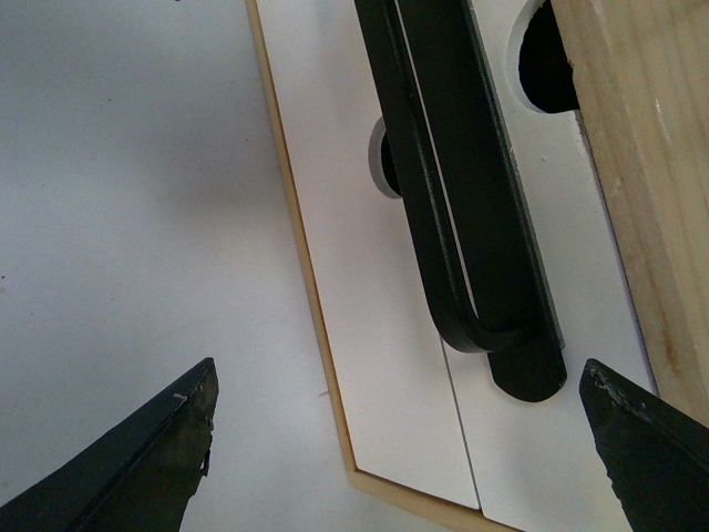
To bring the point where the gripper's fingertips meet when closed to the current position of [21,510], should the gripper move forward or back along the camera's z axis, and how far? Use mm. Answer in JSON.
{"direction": "back", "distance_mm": 41}

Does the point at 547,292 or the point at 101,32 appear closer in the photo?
the point at 547,292

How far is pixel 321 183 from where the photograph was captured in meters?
0.256

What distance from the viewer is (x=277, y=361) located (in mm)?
272

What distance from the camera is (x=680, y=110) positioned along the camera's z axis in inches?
5.58

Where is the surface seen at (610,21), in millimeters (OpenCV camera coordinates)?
(73, -71, 125)

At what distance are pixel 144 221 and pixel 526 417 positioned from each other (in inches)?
8.54

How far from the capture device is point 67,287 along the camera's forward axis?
0.726ft

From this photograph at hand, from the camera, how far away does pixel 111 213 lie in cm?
23.9

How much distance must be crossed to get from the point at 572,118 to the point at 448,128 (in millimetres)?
37

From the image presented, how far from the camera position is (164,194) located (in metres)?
0.256

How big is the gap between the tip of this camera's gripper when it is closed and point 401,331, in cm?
11.2

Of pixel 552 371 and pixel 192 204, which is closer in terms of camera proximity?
pixel 552 371

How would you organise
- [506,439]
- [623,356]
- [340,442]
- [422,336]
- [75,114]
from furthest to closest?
[340,442] → [75,114] → [422,336] → [506,439] → [623,356]

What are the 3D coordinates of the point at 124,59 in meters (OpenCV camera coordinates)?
(-0.137, -0.126, 0.259)

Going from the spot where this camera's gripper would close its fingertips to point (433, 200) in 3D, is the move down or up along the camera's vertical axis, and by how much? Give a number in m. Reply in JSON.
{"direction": "up", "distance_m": 0.044}

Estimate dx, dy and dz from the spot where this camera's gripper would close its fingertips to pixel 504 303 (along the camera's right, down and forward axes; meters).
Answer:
(0.041, -0.012, 0.042)

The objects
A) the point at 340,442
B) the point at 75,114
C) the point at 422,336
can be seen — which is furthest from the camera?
the point at 340,442

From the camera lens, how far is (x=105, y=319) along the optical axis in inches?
8.96

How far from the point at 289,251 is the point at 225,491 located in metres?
0.147

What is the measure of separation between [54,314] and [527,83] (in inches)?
9.19

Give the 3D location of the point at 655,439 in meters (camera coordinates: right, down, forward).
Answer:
(0.054, 0.030, 0.078)

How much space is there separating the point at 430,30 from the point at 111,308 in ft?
0.660

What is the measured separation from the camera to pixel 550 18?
13.8cm

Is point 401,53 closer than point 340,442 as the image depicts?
Yes

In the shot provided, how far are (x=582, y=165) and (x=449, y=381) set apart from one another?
0.102 meters

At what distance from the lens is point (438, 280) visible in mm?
137
